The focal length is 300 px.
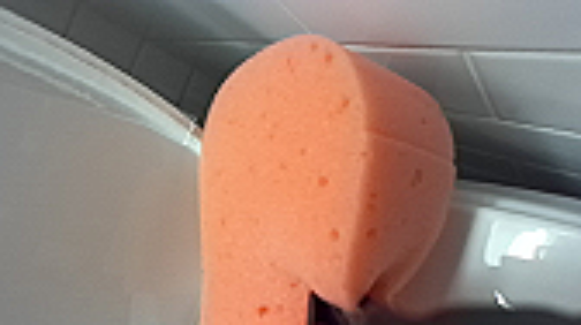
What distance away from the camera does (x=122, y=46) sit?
0.407 metres
